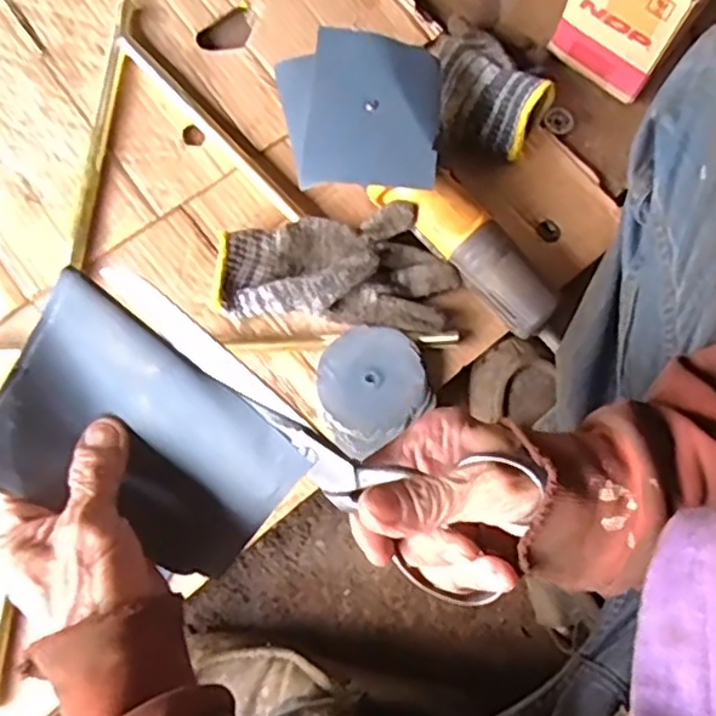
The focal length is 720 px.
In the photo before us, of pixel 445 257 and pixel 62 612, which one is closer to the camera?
pixel 62 612

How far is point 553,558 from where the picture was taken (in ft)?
1.109

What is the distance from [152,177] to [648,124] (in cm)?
46.0

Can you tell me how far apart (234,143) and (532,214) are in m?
0.296

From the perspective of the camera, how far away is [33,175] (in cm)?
68.5

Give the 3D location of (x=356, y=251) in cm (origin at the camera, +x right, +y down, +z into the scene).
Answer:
(-0.2, -9.7, 65.4)

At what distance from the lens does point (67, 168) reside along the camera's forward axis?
0.684 metres

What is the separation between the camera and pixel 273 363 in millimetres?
662

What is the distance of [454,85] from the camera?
686mm

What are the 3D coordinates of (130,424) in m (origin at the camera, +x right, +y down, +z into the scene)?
(-0.119, 0.035, 0.376)

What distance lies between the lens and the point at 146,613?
1.083ft

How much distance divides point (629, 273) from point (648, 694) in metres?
0.273

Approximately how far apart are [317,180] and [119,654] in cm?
42.2

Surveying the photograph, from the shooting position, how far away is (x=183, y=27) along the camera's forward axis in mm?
721

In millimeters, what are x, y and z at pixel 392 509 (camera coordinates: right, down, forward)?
(15, 65, 308)

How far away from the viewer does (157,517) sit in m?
0.397

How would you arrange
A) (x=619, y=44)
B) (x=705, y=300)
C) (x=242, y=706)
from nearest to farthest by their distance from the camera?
1. (x=705, y=300)
2. (x=242, y=706)
3. (x=619, y=44)

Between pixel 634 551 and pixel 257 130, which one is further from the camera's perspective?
pixel 257 130

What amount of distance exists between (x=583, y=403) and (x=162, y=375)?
12.55 inches

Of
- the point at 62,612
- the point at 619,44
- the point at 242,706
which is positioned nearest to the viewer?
the point at 62,612

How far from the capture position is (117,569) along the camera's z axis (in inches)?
12.93

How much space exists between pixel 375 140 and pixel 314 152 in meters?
0.054

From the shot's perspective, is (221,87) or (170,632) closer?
(170,632)
